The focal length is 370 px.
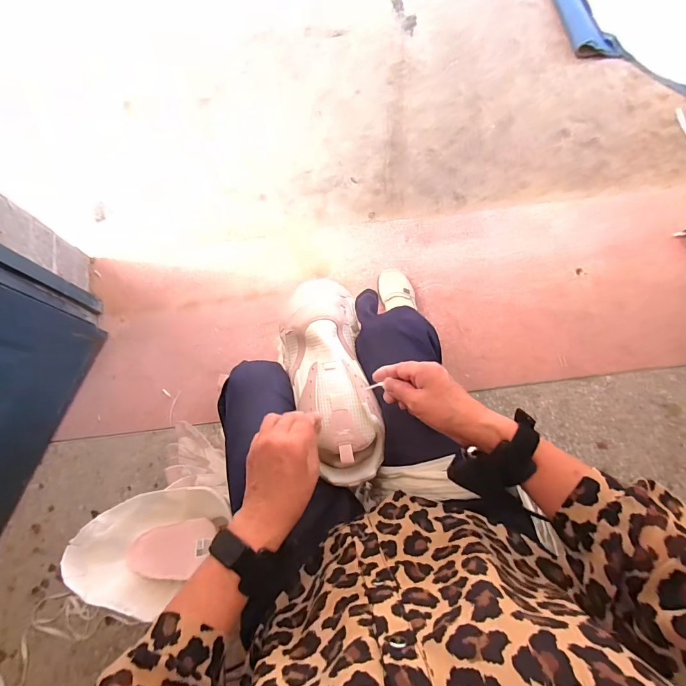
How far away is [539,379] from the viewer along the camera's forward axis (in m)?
0.947

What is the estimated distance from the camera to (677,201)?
3.526 ft

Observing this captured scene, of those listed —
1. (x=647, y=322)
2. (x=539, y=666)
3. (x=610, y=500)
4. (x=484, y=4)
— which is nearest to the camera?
(x=539, y=666)

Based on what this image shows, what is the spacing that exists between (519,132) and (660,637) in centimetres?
130.3

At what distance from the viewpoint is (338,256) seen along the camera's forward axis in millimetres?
1016

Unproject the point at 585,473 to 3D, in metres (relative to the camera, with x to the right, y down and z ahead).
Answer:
(0.200, 0.108, 0.307)

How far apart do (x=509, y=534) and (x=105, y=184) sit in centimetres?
136.9

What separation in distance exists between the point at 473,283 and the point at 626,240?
0.461 metres

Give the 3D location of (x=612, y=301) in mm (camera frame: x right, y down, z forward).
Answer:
(727, -113, 1003)

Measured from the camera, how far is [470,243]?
1.038 m

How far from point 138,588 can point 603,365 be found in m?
1.078

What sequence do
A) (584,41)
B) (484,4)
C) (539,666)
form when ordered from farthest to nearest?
(484,4) → (584,41) → (539,666)

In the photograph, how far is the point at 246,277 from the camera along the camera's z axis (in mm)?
1038

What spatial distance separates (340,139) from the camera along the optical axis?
1173mm

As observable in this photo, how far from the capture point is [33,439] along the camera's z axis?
2.748 feet

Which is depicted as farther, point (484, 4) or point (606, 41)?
point (484, 4)

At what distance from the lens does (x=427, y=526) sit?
38.3 centimetres

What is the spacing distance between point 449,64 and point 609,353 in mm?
1077

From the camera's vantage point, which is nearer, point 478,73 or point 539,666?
point 539,666

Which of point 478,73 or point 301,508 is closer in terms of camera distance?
point 301,508

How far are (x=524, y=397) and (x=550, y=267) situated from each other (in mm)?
378

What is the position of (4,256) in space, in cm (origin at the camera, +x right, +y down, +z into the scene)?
(-66.4, -17.0, 72.8)

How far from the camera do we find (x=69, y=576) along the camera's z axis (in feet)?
1.568
